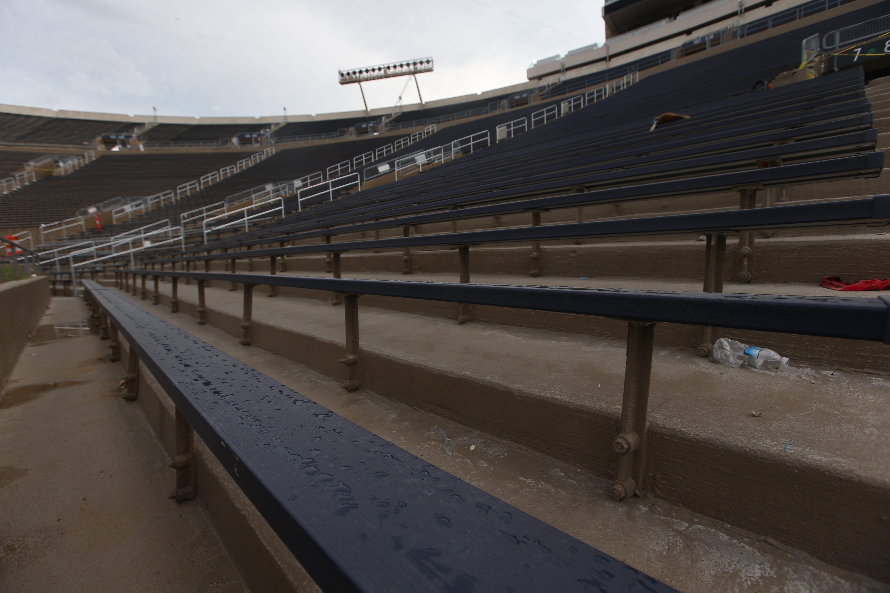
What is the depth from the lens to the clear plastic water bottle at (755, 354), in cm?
110.7
